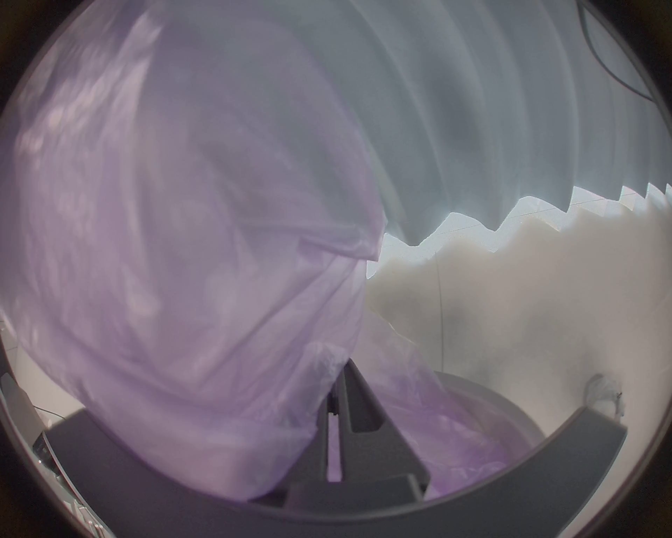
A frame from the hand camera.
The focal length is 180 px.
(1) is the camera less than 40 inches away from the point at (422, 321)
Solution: yes
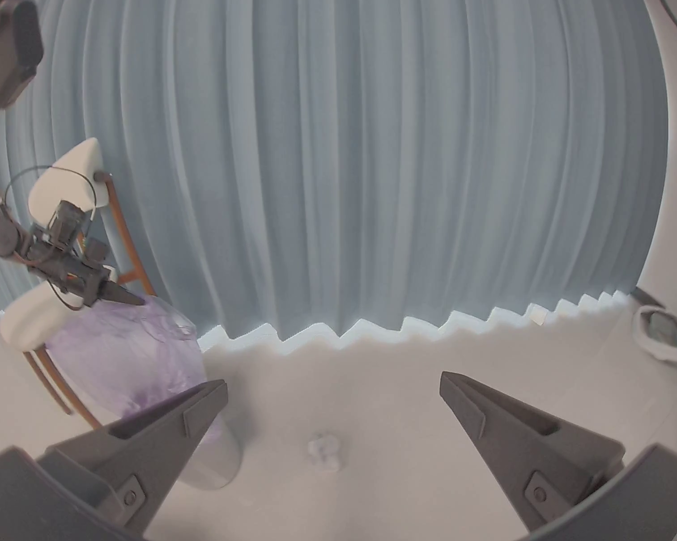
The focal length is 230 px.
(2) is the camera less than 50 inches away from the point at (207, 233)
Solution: yes
